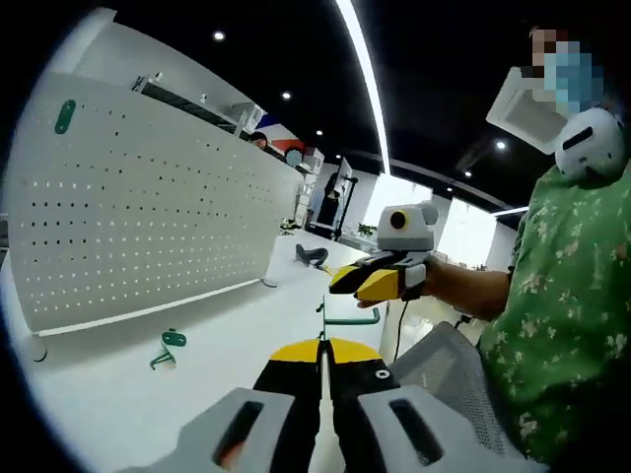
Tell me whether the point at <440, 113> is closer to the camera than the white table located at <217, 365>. no
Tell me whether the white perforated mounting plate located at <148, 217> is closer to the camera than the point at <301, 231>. yes
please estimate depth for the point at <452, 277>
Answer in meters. 0.278 m
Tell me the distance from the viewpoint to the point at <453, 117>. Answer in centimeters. 225.5 cm
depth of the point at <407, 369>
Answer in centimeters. 31.2 cm
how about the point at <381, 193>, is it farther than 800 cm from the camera no
